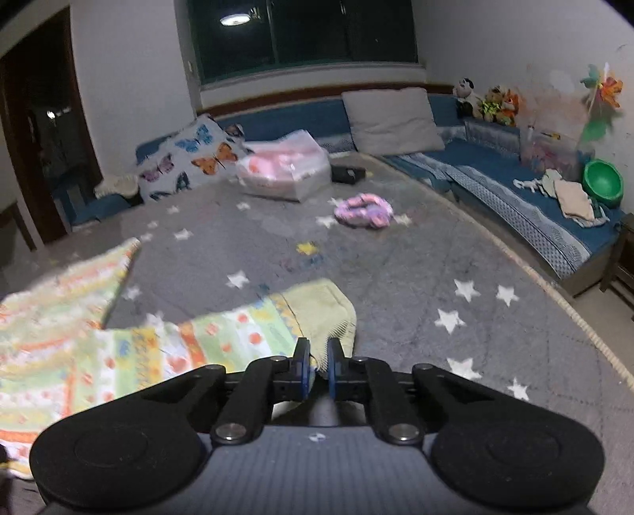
The depth of the surface at (196,113) is 5 ft.
The depth of the surface at (356,126) is 5 ft.
The depth of the surface at (249,42) is 6 ft.
The depth of the surface at (420,96) is 5 ft.
The distance from the camera to the surface at (308,186) exceeds that to the surface at (335,383) by 1 ft.
As the crow flies, the surface at (196,113) to the surface at (356,126) is 4 ft.
